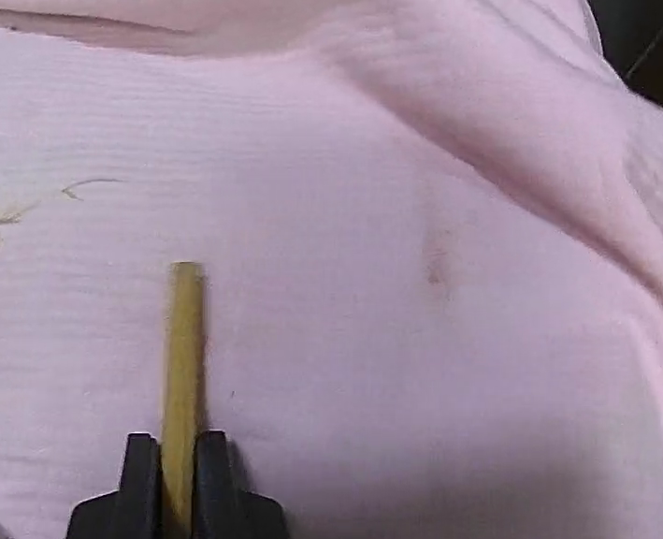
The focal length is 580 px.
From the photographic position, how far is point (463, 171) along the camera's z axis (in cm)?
15.4

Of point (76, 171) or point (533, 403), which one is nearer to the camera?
point (533, 403)

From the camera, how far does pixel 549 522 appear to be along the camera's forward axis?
0.350 ft

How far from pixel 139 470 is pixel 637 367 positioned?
4.60 inches

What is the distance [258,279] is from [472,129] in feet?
0.23

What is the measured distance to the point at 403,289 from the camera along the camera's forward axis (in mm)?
135

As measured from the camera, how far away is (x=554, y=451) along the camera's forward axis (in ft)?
0.38

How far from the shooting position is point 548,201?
0.468ft

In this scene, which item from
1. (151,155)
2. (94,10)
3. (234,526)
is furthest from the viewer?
(94,10)

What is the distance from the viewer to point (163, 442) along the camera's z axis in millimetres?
112

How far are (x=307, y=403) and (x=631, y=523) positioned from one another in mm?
81

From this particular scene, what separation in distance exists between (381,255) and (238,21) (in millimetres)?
96

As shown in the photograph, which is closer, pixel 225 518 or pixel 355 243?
pixel 225 518

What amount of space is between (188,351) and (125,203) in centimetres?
5.4

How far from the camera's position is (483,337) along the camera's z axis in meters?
0.13

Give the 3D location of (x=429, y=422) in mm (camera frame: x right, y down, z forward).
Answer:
(22, 31, 118)

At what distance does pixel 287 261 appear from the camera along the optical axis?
14.2cm

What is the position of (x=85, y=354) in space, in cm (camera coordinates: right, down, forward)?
(-5.9, 2.1, 12.9)

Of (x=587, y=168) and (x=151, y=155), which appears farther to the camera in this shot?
(x=151, y=155)

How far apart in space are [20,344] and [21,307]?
12mm

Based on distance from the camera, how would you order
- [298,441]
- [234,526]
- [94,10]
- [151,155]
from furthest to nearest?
[94,10], [151,155], [298,441], [234,526]

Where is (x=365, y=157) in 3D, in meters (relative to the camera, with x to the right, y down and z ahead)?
(0.010, -0.031, 0.161)

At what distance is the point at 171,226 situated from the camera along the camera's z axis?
0.15 m
